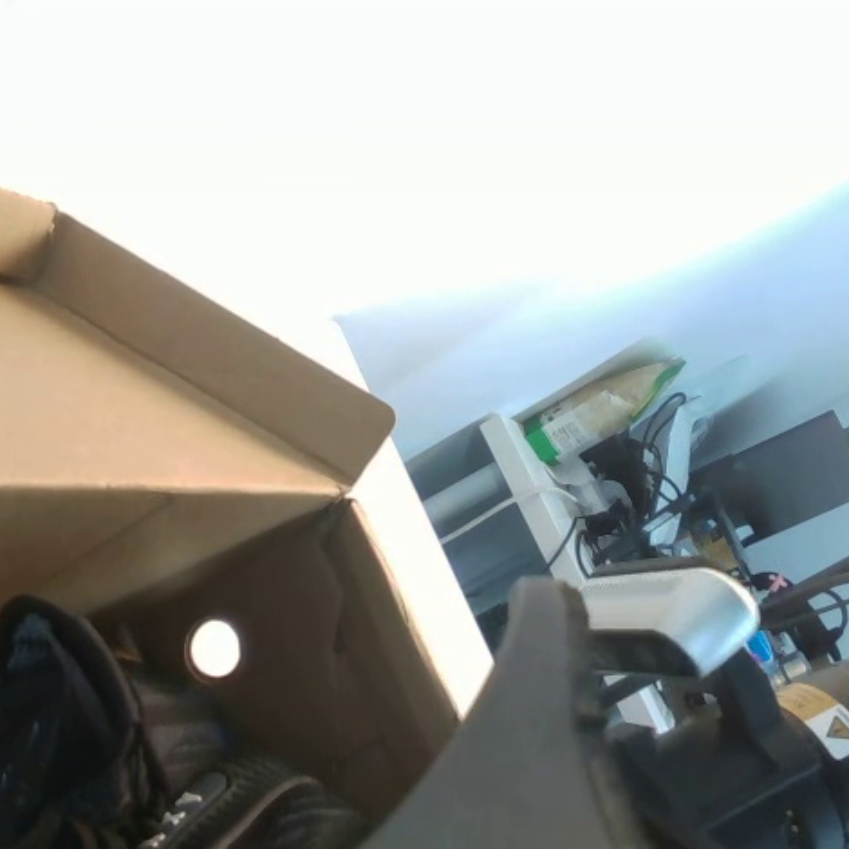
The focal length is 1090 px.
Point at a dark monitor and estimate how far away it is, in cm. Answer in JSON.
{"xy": [774, 486], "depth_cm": 210.9}
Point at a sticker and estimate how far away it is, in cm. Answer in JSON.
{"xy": [833, 723], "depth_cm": 33.3}
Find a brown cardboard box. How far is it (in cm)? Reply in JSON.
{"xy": [111, 450], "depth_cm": 35.4}
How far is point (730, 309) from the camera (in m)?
1.494
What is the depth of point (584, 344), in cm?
137.8
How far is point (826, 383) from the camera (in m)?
2.148
